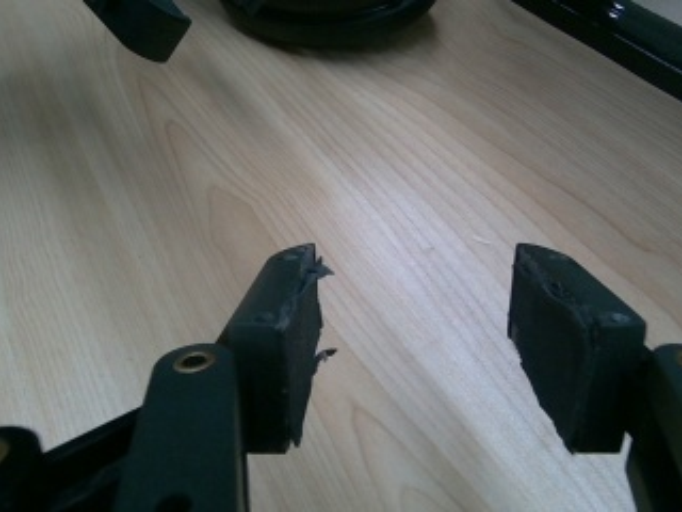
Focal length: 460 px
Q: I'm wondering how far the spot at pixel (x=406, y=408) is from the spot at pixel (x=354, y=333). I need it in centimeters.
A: 3.4 centimeters
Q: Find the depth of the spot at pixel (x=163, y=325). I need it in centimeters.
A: 19.8 centimeters
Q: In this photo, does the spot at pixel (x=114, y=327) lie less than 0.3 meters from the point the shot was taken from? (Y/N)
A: Y
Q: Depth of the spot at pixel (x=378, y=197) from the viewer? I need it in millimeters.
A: 210 millimeters
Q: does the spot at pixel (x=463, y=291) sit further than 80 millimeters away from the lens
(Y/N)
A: Y
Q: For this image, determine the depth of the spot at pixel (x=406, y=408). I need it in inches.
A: 6.4 inches
